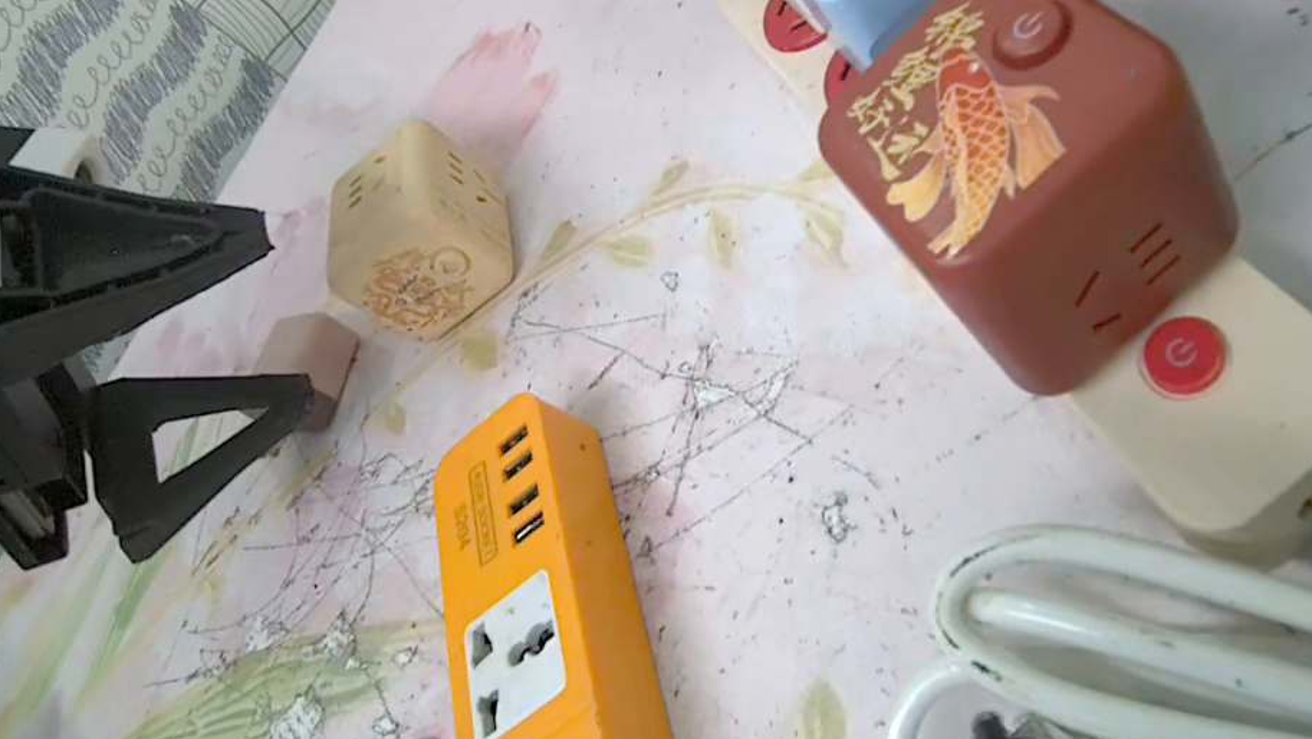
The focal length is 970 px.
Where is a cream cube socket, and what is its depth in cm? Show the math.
Pixel: (423, 225)
Opposite edges: (357, 164), (475, 310)
Span in the image = sqrt((475 - 357)**2 + (310 - 164)**2) = 188 px
Physical span ~ 7.4 cm
Distance = focal length * physical span / span in the image = 970 * 7.4 / 188 = 38.2 cm
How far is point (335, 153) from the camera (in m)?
0.568
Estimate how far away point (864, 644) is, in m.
0.244
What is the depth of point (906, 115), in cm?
19.5
